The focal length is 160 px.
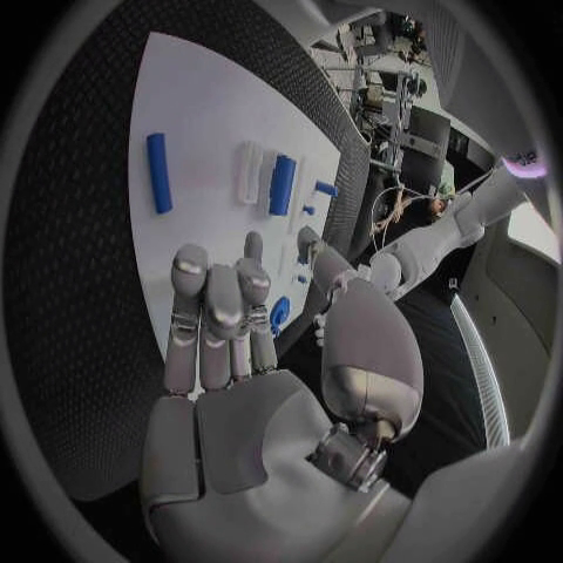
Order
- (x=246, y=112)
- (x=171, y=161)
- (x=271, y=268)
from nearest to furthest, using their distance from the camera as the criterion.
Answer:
(x=171, y=161) → (x=246, y=112) → (x=271, y=268)

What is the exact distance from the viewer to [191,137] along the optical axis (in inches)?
4.22

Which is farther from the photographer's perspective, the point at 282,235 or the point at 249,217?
the point at 282,235

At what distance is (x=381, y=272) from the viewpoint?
33.0 centimetres

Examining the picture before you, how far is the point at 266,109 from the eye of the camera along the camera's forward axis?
148 millimetres

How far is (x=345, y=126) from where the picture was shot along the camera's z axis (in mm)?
298

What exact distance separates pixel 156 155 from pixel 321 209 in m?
0.32

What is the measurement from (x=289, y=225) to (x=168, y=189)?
200mm

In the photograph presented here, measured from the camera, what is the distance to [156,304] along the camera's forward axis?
13.7 cm

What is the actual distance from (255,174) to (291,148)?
7.9 centimetres

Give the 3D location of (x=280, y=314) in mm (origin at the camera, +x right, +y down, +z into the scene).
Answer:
(4, 62, 341)

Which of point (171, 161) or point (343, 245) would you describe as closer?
point (171, 161)

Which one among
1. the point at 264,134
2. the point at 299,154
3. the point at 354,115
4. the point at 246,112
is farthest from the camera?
the point at 354,115

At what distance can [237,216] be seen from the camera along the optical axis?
18.2 cm

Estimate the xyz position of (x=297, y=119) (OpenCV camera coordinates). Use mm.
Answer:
(27, -190, 187)

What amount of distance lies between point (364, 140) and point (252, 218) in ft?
1.64

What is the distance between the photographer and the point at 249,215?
0.641ft

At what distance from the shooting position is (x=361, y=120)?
2.966 ft

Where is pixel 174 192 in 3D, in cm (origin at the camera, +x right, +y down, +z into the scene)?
(-9.5, -6.3, 11.6)

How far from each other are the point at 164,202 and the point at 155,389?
20.7 centimetres

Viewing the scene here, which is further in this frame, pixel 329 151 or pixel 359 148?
pixel 359 148

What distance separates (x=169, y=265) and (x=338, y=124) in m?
0.39

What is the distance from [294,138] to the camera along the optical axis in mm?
200
